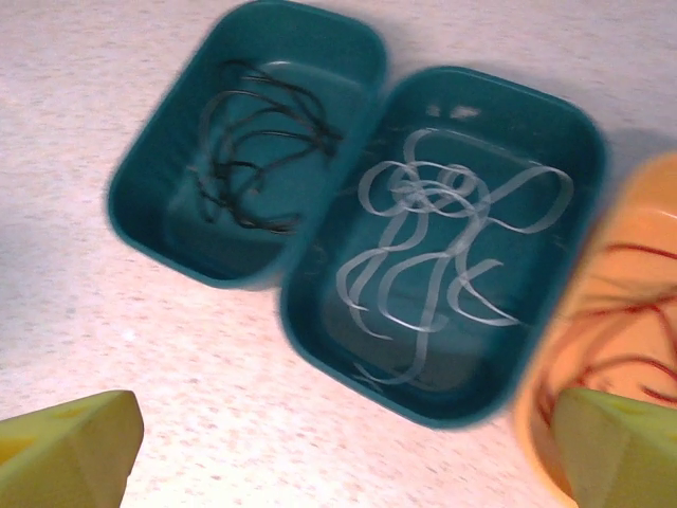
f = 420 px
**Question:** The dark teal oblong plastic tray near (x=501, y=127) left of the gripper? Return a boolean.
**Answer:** false

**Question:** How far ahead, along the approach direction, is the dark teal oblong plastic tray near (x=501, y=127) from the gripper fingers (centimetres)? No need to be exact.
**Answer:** The dark teal oblong plastic tray near (x=501, y=127) is 28 cm ahead.

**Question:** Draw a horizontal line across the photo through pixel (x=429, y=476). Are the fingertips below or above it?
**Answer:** The fingertips appear above pixel (x=429, y=476) in the photo.

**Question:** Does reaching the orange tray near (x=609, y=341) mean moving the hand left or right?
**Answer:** I'm going with right.

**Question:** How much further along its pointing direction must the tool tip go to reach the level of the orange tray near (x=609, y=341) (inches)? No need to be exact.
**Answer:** 7 in from the fingertips.

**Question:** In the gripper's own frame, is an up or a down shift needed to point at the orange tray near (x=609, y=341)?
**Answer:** To aim directly at the orange tray near (x=609, y=341), the end effector must shift, in its own frame, down.

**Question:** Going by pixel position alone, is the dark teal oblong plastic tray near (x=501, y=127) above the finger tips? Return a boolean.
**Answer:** True.

